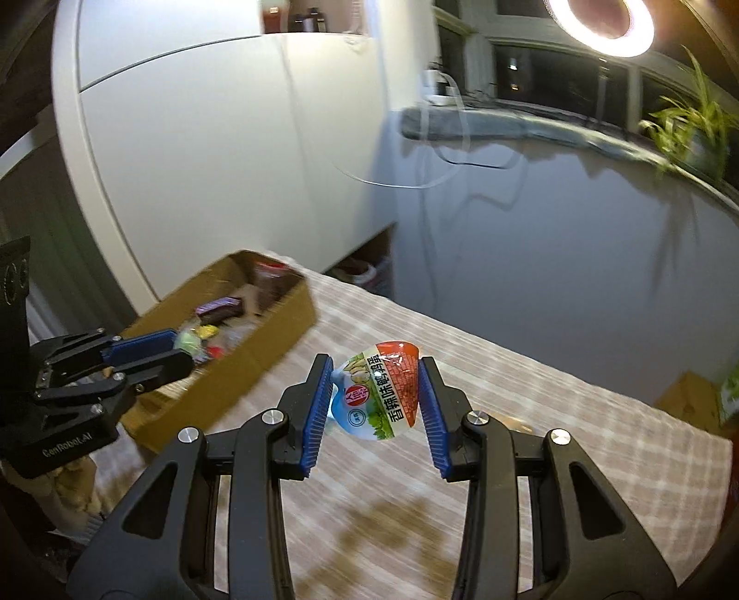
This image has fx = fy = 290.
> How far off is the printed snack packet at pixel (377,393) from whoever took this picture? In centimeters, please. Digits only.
10.4
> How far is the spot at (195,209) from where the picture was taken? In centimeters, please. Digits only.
36.5
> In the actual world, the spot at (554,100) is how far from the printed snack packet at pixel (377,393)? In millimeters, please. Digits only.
1370
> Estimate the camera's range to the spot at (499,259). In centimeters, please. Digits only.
65.0
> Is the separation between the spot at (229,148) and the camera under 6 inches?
no
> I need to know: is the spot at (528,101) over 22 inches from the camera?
yes
